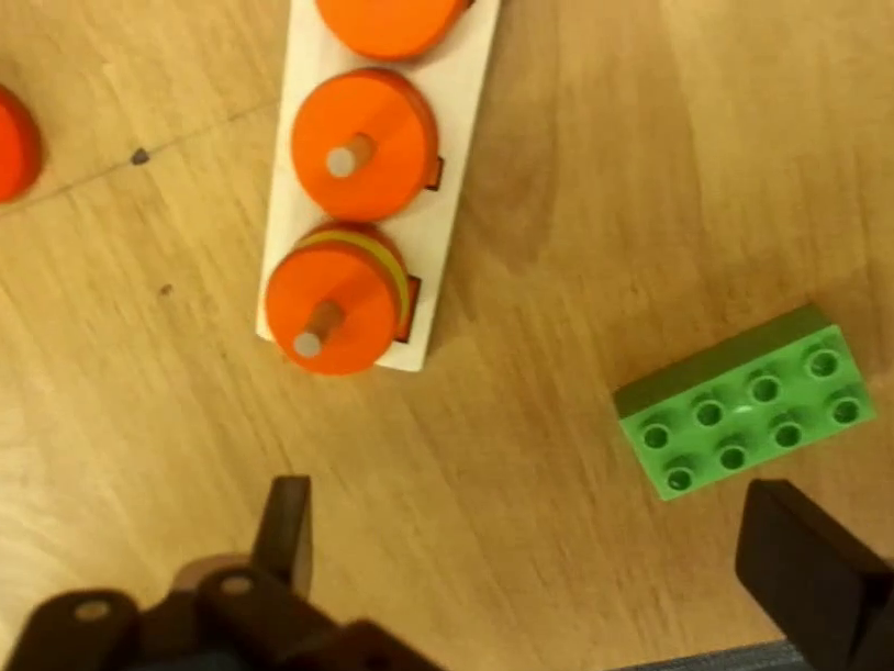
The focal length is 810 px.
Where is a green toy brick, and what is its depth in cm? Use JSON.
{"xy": [762, 393], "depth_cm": 22.8}
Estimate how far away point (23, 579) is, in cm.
32.7
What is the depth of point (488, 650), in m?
0.305
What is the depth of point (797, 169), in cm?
22.1
